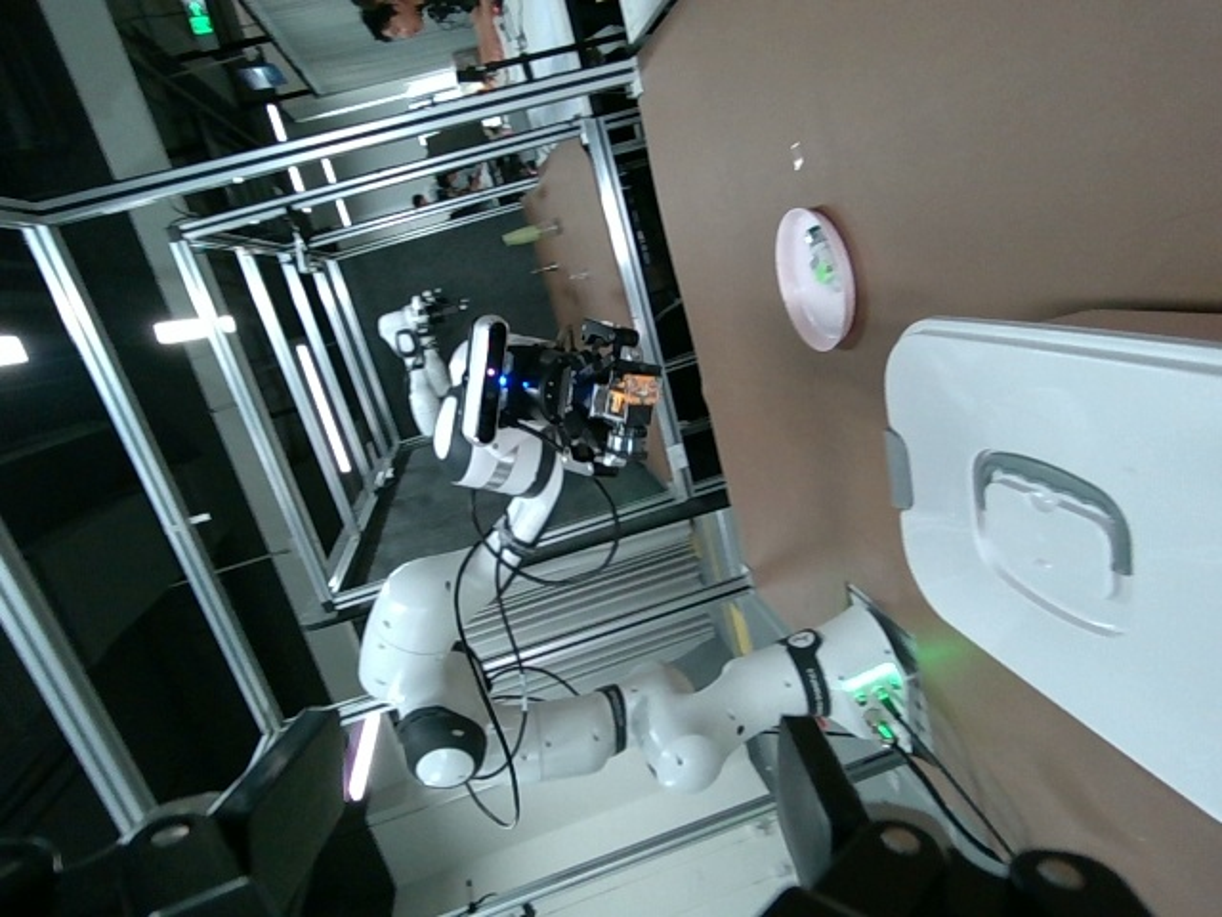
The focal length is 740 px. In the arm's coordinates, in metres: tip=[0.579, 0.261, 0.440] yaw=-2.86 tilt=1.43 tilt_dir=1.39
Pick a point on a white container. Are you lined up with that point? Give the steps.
White container: at (1072, 516)
Spot straight below the gripper: right of the picture
Offset right in the picture ~ -0.022 m
Offset up in the picture ~ -0.211 m
Picture right, in the arm's axes = (cos(yaw), sin(yaw)) = (cos(-2.86), sin(-2.86)) = (-0.961, -0.278)
Picture up, in the arm's axes = (-sin(yaw), cos(yaw)) = (0.278, -0.961)
Move = offset right * picture right + offset up * picture up = -0.022 * (-0.961, -0.278) + (-0.211) * (0.278, -0.961) = (-0.038, 0.209) m
Goal = tip + move = (0.579, 0.261) + (-0.038, 0.209) = (0.541, 0.470) m
Distance to move = sqrt((-0.038)**2 + 0.209**2) = 0.212 m
Lined up (within 0.02 m)? 0.212 >= 0.02, so no
